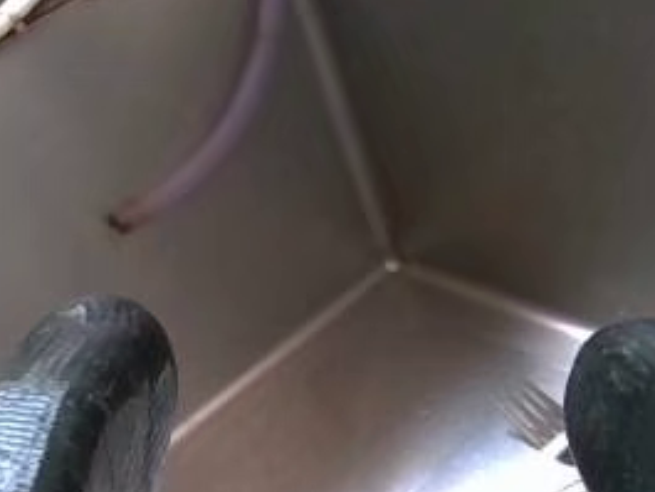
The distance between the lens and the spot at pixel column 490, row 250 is 0.501 m.
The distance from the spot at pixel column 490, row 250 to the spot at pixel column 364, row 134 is 0.090 m.
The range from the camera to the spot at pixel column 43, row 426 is 0.069 m.
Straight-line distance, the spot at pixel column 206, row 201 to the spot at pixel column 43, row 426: 0.425 m.
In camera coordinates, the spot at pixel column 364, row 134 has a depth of 0.520 m.
